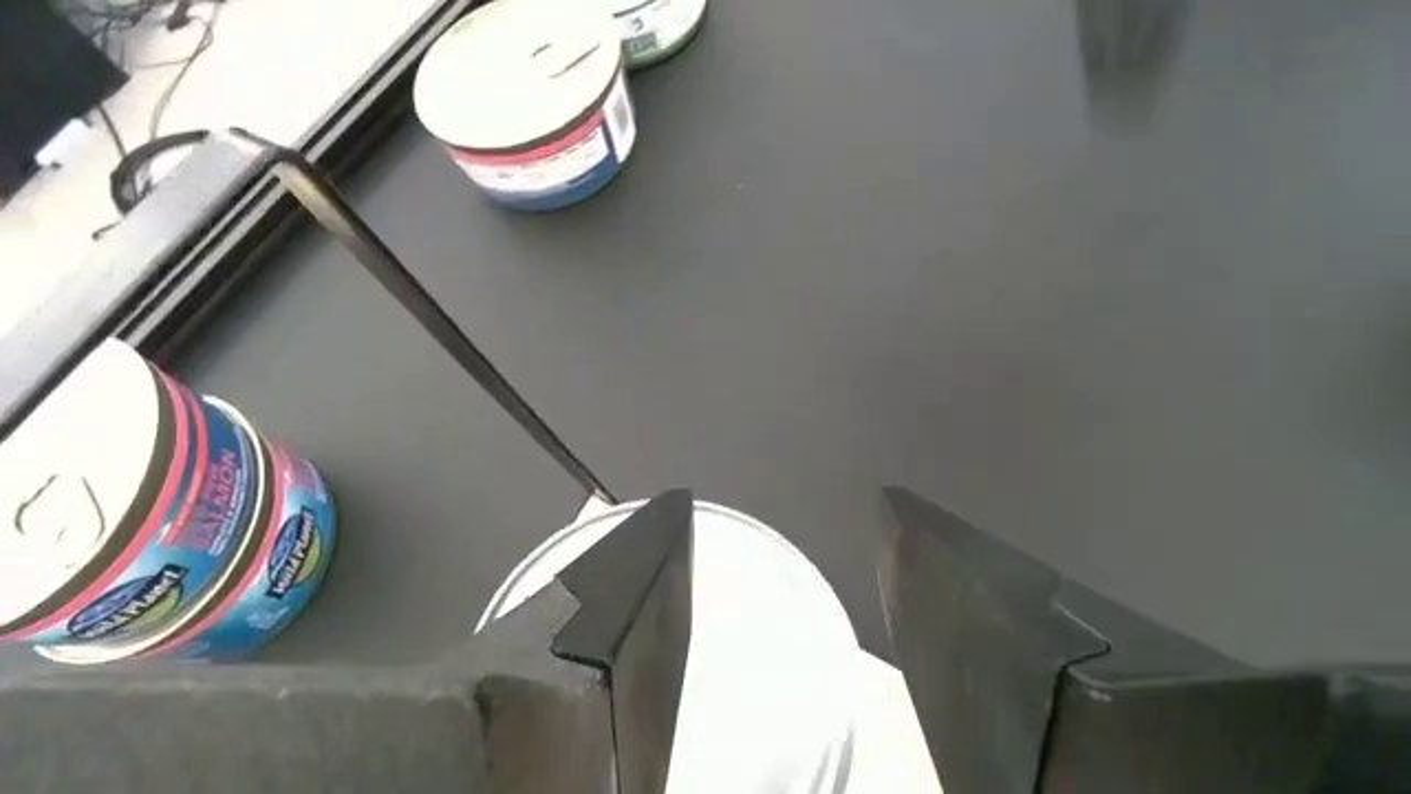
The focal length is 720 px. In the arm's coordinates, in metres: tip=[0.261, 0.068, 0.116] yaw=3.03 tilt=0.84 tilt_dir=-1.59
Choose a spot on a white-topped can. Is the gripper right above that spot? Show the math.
White-topped can: at (739, 642)
Spot straight below the gripper: (782, 572)
Error right in the image ≈ -0.009 m
Error up in the image ≈ -0.012 m
Image right, in the arm's axes = (cos(yaw), sin(yaw)) = (cos(3.03), sin(3.03)) = (-0.994, 0.111)
Image up, in the arm's axes = (-sin(yaw), cos(yaw)) = (-0.111, -0.994)
Move = error right × image right + error up × image up = -0.009 × (-0.994, 0.111) + (-0.012) × (-0.111, -0.994) = (0.010, 0.011) m
Goal = tip + move = (0.261, 0.068) + (0.010, 0.011) = (0.271, 0.079) m
Distance to move = √(0.010² + 0.011²) = 0.015 m
Lined up (within 0.02 m)? 0.015 < 0.02, so yes
